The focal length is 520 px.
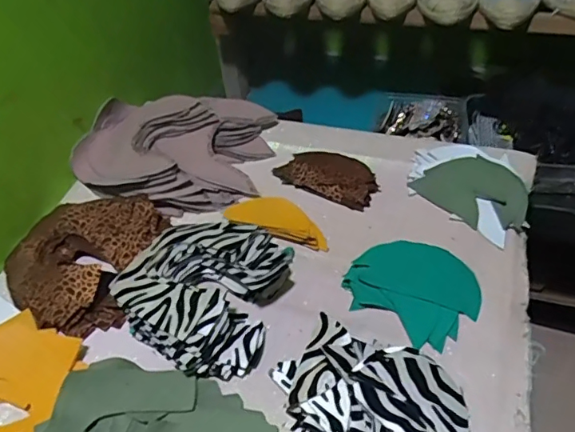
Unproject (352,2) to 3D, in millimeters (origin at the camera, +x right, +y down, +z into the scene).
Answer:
(94, -309, 757)

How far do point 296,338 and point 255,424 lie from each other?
10.2 cm

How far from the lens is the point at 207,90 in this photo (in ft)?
3.289

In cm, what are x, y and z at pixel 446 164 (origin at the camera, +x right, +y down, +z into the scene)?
(20.8, -6.8, 68.4)

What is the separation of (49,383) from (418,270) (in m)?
0.412

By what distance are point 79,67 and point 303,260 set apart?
1.402 feet

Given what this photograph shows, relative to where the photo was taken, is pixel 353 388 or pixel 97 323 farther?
pixel 97 323

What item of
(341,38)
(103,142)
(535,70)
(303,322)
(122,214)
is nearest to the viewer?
(303,322)

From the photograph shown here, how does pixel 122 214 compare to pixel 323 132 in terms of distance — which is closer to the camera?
pixel 122 214

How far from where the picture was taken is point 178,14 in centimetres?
90.6

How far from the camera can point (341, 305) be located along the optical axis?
58.4 cm

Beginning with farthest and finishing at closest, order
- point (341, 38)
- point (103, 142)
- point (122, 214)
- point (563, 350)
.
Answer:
point (563, 350) → point (341, 38) → point (103, 142) → point (122, 214)

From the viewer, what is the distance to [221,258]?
0.580 metres

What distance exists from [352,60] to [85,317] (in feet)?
2.797

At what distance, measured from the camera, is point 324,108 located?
1012 millimetres

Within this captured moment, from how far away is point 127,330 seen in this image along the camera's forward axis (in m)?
0.582

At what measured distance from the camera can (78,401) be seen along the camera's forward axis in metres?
0.488

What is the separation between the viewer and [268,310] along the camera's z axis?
59.0cm

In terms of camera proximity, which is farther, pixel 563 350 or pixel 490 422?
pixel 563 350

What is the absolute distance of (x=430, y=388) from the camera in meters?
0.488

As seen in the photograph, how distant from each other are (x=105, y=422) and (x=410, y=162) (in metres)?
0.490

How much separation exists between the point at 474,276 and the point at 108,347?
1.369 ft

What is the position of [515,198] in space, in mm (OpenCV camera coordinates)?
(283, -22, 647)
